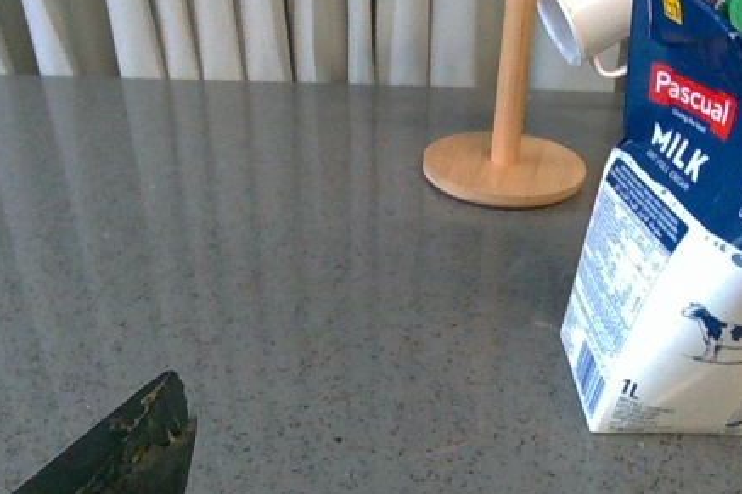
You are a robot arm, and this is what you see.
Question: Camera-to-cup located at x=586, y=4 range?
Answer: Roughly 44.7 cm from the viewpoint.

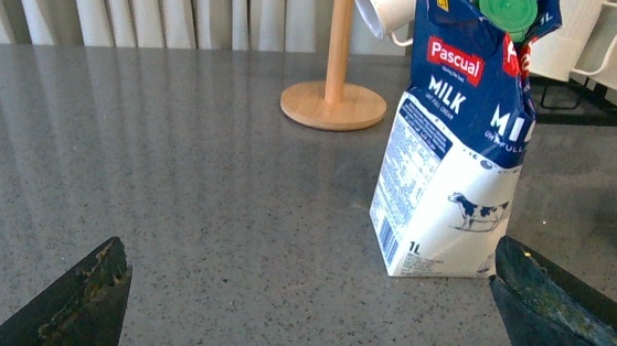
Question: Camera-to-wooden mug tree located at x=336, y=105 range?
Answer: Roughly 52.6 cm from the viewpoint.

